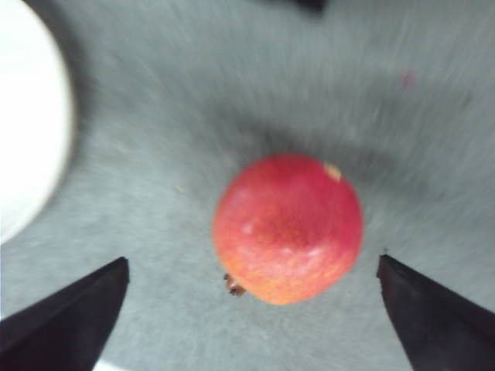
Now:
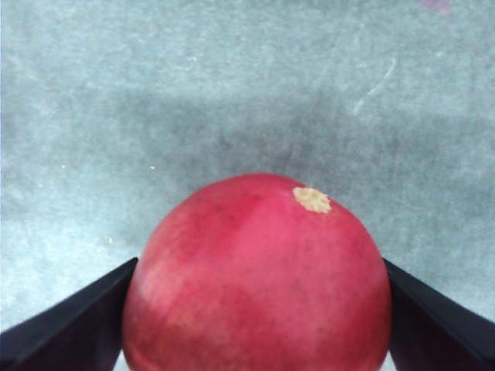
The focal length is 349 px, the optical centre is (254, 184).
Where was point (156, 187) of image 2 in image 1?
[219, 159]
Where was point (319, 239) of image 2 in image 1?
[325, 185]
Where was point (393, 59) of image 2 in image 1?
[378, 106]
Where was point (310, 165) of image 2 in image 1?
[319, 160]
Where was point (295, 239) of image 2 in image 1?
[313, 182]
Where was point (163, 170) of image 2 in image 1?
[225, 150]
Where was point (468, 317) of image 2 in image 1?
on the gripper
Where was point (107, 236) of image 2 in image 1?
[179, 186]
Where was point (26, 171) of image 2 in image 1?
[132, 135]
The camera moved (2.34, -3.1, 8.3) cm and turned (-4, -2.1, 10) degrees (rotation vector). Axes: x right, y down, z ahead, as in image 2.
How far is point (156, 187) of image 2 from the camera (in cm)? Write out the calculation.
In image 1: (219, 159)
Lens distortion: small
Corrected for the turn = (219, 159) rotated by (4, 2.1, -10) degrees = (226, 140)
Disparity in x = 226 - 156 = 70 px
Pixels from centre = 226 - 254 = -28 px
Depth = (focal length · move right - pixels from centre · move ahead) / disparity = (349 · 2.34 - (-28) · 8.3) / 70 = (816.66 - (-232.4)) / 70 = 1049.06 / 70 = 15.0 cm
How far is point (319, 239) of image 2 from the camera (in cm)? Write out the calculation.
In image 1: (325, 185)
Lens distortion: small
Corrected for the turn = (325, 185) rotated by (4, 2.1, -10) degrees = (336, 147)
Disparity in y = 147 - 239 = -92 px
Pixels from centre = 147 - 184 = -37 px
Depth = (focal length · move down - pixels from centre · move ahead) / disparity = (349 · (-3.1) - (-37) · 8.3) / (-92) = (-1081.9 - (-307.1)) / (-92) = -774.8 / (-92) = 8.4 cm
